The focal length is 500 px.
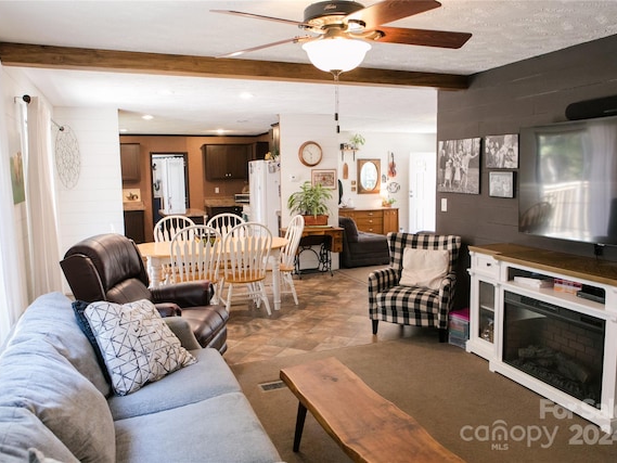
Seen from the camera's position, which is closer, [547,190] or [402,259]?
[547,190]

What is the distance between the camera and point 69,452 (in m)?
1.42

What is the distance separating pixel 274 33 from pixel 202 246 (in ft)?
7.95

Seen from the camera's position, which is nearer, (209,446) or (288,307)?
(209,446)

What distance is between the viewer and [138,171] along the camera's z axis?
9436mm

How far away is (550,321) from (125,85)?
13.5 ft

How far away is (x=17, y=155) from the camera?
3.70 m

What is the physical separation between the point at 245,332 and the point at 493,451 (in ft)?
8.50

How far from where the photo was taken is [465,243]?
4.61m

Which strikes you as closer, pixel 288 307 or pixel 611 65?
pixel 611 65

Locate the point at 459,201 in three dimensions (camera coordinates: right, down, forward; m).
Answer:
(1.40, -0.28, 4.64)

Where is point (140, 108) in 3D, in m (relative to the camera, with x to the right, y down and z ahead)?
(-2.14, -1.56, 6.33)

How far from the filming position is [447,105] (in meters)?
4.76

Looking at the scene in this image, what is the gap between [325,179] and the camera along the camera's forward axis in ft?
24.7

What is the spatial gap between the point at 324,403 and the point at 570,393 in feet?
5.77

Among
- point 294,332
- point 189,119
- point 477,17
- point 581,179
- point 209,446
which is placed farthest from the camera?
point 189,119

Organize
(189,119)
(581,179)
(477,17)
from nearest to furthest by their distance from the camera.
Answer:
(477,17) < (581,179) < (189,119)

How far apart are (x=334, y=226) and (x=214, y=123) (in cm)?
260

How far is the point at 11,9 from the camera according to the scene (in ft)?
8.32

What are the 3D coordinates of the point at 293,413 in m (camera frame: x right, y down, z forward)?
(-0.10, 1.14, 3.11)

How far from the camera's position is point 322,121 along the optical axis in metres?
7.35

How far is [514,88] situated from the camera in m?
3.97

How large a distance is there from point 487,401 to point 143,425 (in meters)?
2.22
